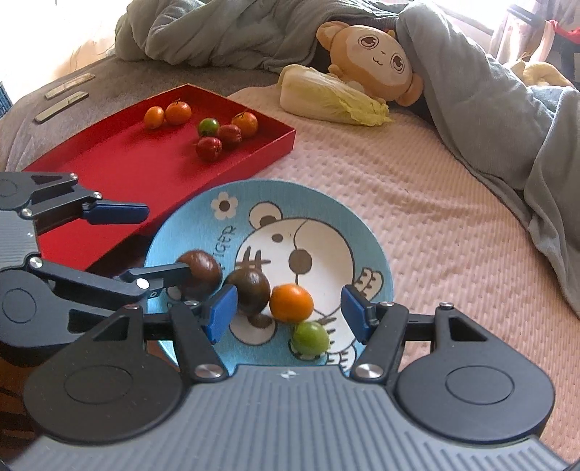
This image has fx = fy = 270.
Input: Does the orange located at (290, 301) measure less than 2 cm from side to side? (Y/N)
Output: N
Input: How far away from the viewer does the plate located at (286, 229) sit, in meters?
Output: Roughly 0.268 m from the viewpoint.
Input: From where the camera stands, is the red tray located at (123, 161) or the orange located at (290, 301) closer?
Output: The orange.
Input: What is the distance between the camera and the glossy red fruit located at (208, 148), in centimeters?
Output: Approximately 30.6 cm.
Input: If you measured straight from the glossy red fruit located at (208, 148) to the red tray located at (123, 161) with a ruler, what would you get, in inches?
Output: Close to 4.9 in.
